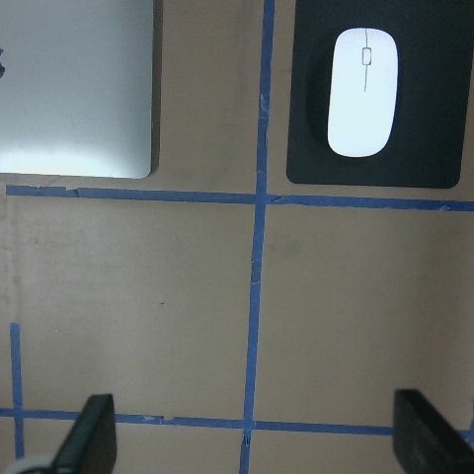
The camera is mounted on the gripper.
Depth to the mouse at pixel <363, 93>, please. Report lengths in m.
Close to 0.407 meters.
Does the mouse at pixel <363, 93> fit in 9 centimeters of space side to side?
yes
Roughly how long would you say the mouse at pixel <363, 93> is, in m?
It measures roughly 0.113 meters.
